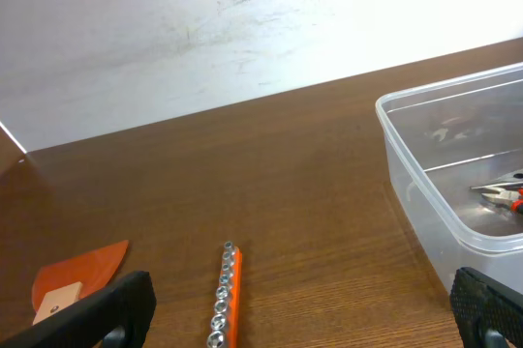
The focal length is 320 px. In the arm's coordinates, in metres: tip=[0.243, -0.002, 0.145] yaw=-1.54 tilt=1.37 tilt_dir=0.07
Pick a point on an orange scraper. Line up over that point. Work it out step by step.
Orange scraper: at (89, 269)
Spot straight below the gripper: below the picture
Offset right in the picture ≈ -0.267 m
Offset up in the picture ≈ 0.146 m
Picture right, in the arm's axes = (cos(yaw), sin(yaw)) = (cos(-1.54), sin(-1.54)) = (0.031, -1.000)
Picture up, in the arm's axes = (-sin(yaw), cos(yaw)) = (1.000, 0.031)
Move = offset right · picture right + offset up · picture up = -0.267 · (0.031, -1.000) + 0.146 · (1.000, 0.031) = (0.138, 0.272) m
Goal = tip + move = (0.243, -0.002) + (0.138, 0.272) = (0.381, 0.270) m
Length of the move = √(0.138² + 0.272²) = 0.305 m
Lined up to begin with (within 0.02 m)? 0.305 ≥ 0.02, so no
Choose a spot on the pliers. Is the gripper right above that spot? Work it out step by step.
Pliers: at (522, 199)
Spot straight below the gripper: below the picture
Offset right in the picture ≈ 0.172 m
Offset up in the picture ≈ 0.155 m
Picture right, in the arm's axes = (cos(yaw), sin(yaw)) = (cos(-1.54), sin(-1.54)) = (0.031, -1.000)
Picture up, in the arm's axes = (-sin(yaw), cos(yaw)) = (1.000, 0.031)
Move = offset right · picture right + offset up · picture up = 0.172 · (0.031, -1.000) + 0.155 · (1.000, 0.031) = (0.160, -0.167) m
Goal = tip + move = (0.243, -0.002) + (0.160, -0.167) = (0.403, -0.169) m
Length of the move = √(0.160² + (-0.167)²) = 0.231 m
Lined up (within 0.02 m)? 0.231 ≥ 0.02, so no
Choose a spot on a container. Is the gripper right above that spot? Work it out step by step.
Container: at (462, 122)
Spot straight below the gripper: below the picture
Offset right in the picture ≈ 0.142 m
Offset up in the picture ≈ 0.229 m
Picture right, in the arm's axes = (cos(yaw), sin(yaw)) = (cos(-1.54), sin(-1.54)) = (0.031, -1.000)
Picture up, in the arm's axes = (-sin(yaw), cos(yaw)) = (1.000, 0.031)
Move = offset right · picture right + offset up · picture up = 0.142 · (0.031, -1.000) + 0.229 · (1.000, 0.031) = (0.233, -0.135) m
Goal = tip + move = (0.243, -0.002) + (0.233, -0.135) = (0.476, -0.137) m
Length of the move = √(0.233² + (-0.135)²) = 0.269 m
Lined up (within 0.02 m)? 0.269 ≥ 0.02, so no
